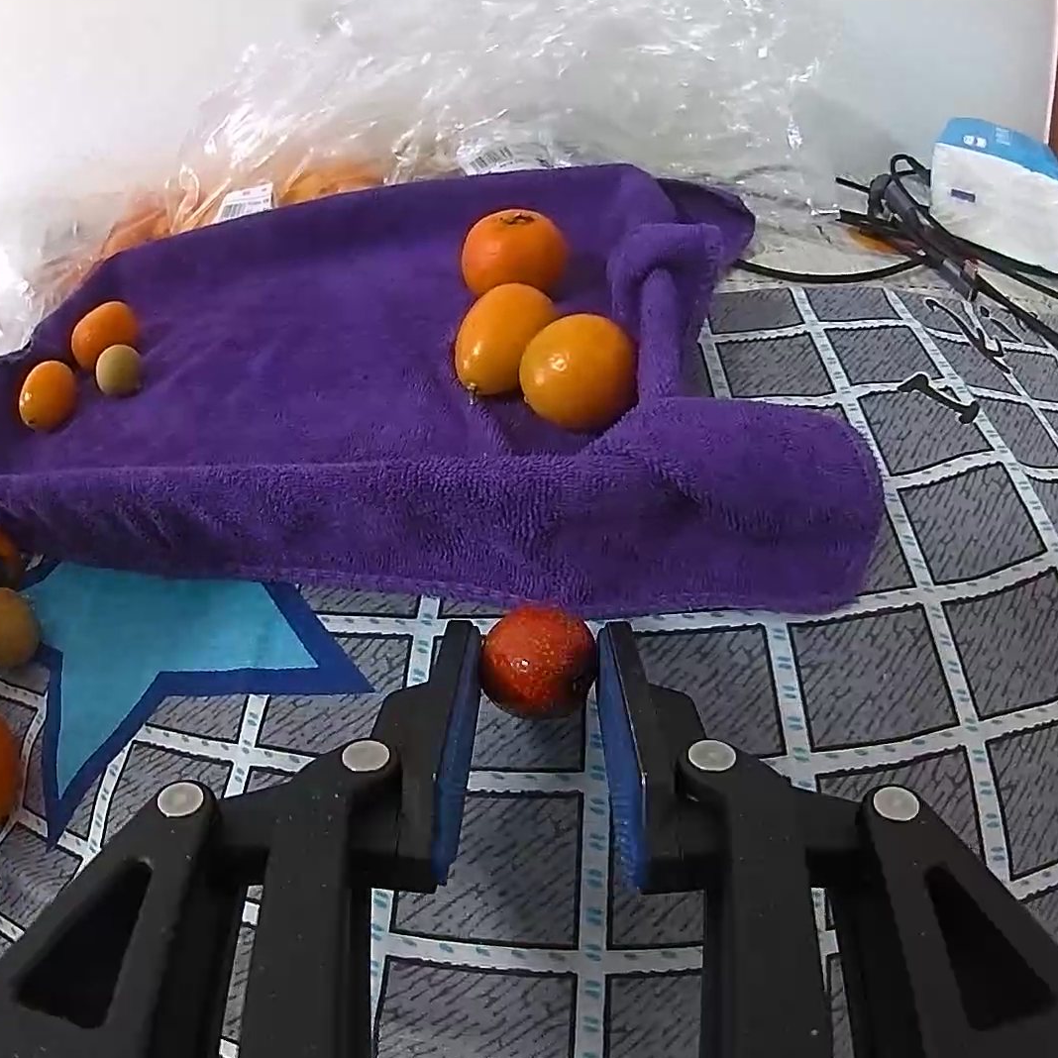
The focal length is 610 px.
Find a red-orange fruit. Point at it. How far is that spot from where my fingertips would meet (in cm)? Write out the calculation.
Where the fingertips would meet: at (543, 654), depth: about 12.9 cm
Red-orange fruit: at (536, 660), depth: about 10.7 cm
Ahead = object depth - fingertip depth = 10.7 - 12.9 = -2.2 cm
Right of the fingertips: about -0.1 cm
Down from the fingertips: about -0.5 cm
Total distance = sqrt(ahead^2 + right^2 + down^2) = sqrt((-2.2)^2 + (-0.1)^2 + (-0.5)^2) = 2.3 cm
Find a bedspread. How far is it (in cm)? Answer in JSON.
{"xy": [1021, 603], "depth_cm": 11.8}
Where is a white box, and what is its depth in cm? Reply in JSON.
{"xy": [998, 192], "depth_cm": 23.6}
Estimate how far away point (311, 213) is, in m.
0.29
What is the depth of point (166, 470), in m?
0.15
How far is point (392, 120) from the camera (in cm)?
34.5
